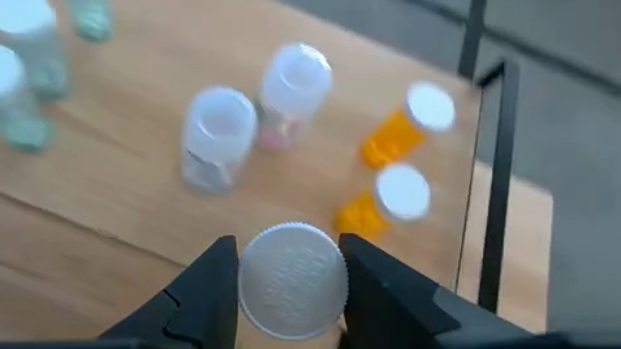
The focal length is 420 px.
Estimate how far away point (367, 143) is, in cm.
25.9
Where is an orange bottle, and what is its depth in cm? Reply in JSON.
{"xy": [421, 119], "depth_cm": 20.8}
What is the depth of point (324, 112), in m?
0.273
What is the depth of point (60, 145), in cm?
23.2
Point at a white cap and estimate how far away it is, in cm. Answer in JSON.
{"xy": [293, 270], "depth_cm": 9.3}
